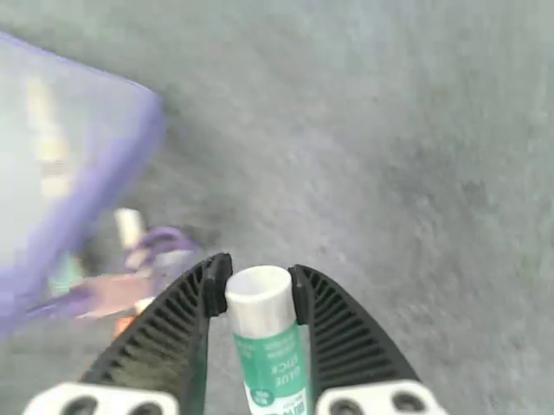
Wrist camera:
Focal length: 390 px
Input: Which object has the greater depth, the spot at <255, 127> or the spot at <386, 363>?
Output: In this photo, of the spot at <255, 127> and the spot at <386, 363>, the more distant one is the spot at <255, 127>.
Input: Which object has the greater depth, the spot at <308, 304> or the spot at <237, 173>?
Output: In this photo, of the spot at <308, 304> and the spot at <237, 173>, the more distant one is the spot at <237, 173>.
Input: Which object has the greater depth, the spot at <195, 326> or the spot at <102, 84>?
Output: In this photo, of the spot at <195, 326> and the spot at <102, 84>, the more distant one is the spot at <102, 84>.
